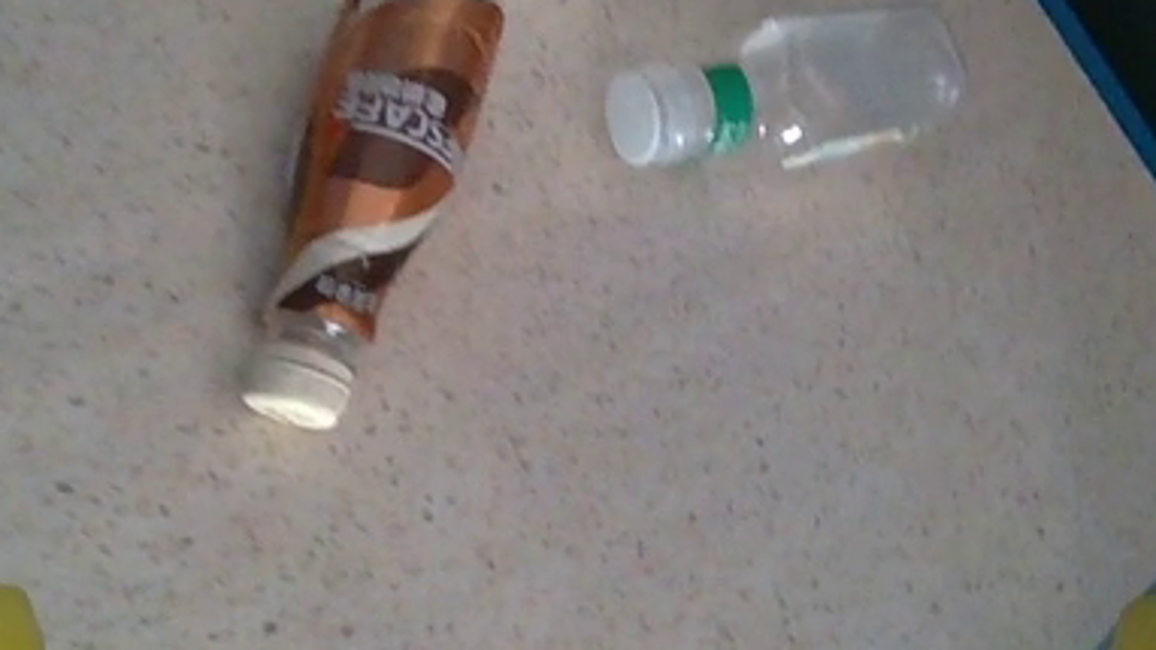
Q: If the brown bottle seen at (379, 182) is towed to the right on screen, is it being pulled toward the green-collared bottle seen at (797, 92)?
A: yes
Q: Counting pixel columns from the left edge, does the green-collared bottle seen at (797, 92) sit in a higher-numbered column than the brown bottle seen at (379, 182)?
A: yes
